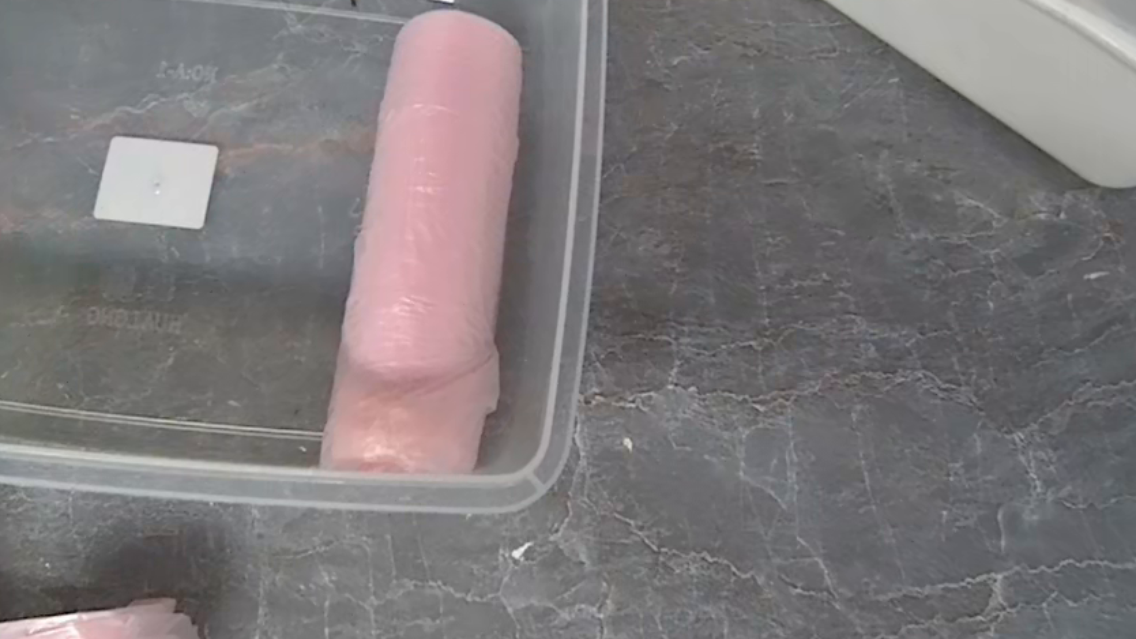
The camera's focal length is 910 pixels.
To pick up the pink roll, how wide is it across? No need to be exact.
Answer: 5 cm
In the real world, how long is the pink roll? No need to be exact.
Answer: 14 cm
